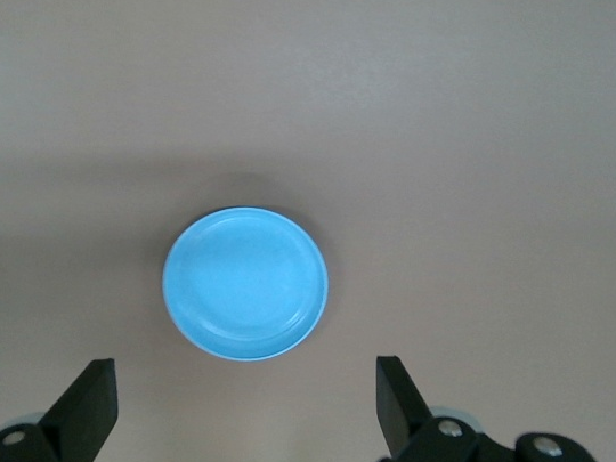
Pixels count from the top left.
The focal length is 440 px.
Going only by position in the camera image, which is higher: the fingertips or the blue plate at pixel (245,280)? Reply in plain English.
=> The blue plate at pixel (245,280) is higher in the camera image.
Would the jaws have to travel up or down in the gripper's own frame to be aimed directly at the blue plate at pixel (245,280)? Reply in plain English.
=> The gripper should go down.
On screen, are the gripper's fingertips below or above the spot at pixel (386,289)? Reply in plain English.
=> In the picture, the gripper's fingertips are below the spot at pixel (386,289).
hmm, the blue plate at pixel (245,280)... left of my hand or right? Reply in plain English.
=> I'm going with left.
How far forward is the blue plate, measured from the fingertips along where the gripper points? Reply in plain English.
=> Approximately 38.3cm.
